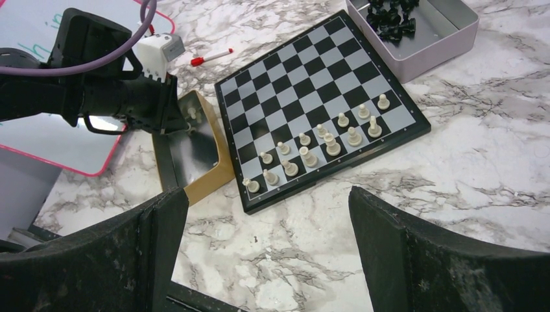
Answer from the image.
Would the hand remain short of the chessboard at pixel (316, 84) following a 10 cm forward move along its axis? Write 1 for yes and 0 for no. 1
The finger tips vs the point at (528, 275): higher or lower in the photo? Higher.
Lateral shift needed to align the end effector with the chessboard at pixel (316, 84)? 2.8 in right.
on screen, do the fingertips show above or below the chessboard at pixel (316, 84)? Below.
